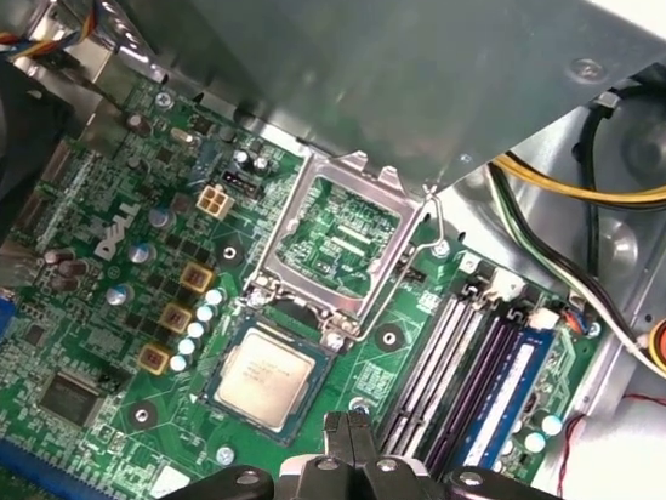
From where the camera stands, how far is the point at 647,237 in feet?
0.73

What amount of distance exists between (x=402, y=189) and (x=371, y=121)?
37 millimetres

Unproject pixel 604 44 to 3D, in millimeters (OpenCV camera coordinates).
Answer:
(40, -30, 70)

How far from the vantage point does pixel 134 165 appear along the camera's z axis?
19.7 cm

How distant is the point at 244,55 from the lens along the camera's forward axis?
0.15 metres

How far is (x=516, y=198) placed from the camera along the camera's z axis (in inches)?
7.77

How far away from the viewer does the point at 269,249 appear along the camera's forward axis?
19.4 cm

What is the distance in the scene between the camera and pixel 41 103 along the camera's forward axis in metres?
0.14

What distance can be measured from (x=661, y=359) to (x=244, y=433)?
16.7 centimetres

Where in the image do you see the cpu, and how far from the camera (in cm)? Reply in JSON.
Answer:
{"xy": [266, 375], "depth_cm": 19.3}

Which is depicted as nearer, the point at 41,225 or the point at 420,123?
the point at 420,123

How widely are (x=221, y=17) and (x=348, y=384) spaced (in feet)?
0.47

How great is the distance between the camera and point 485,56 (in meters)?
0.09

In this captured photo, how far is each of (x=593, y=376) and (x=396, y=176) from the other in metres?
0.13

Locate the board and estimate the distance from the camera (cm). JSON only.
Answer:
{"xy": [411, 308], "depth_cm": 20.4}

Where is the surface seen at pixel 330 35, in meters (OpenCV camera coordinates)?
(-0.001, -0.049, 0.110)

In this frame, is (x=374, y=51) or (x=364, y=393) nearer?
(x=374, y=51)

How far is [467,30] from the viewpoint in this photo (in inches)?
3.28

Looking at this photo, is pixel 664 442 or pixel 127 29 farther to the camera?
pixel 664 442
